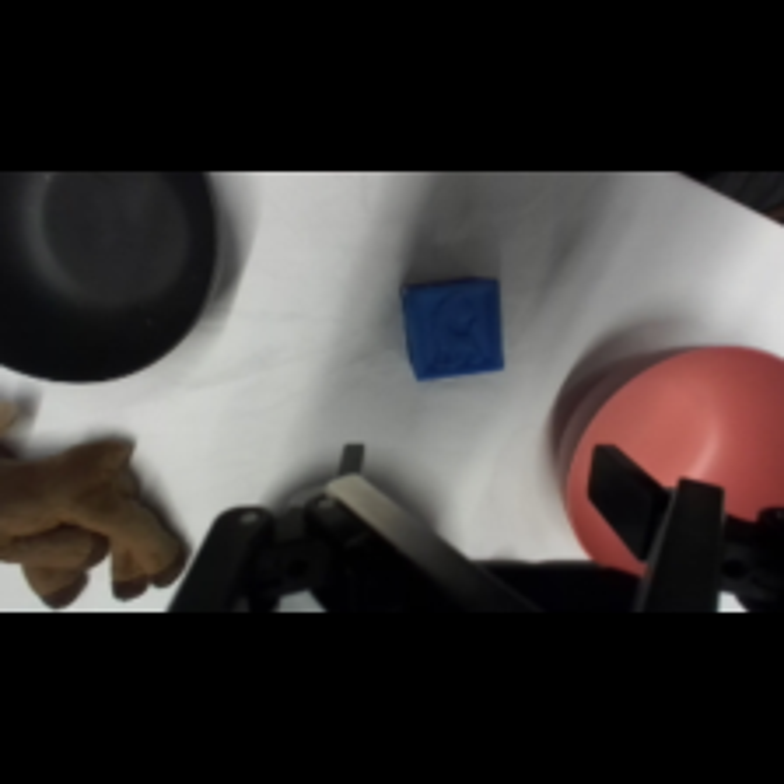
the blue cube width: 2.2 in
